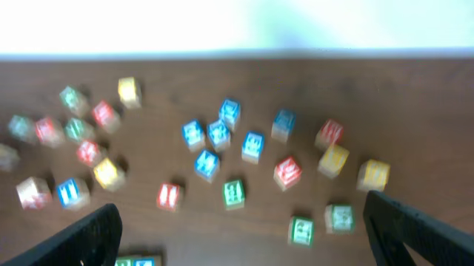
- Within the frame, could more equal-width items be lined up side by side to the left of the yellow-faced cube at (331, 162) than to its right?
- yes
- Which is nearer the right edge of the frame, the red-faced cube at (329, 134) or the white picture cube at (33, 191)?
- the red-faced cube
- If the image is cropped to the columns between its right edge and the white picture cube at (33, 191)'s center, is the yellow-faced cube at (331, 162)'s center inside the crop?
- yes
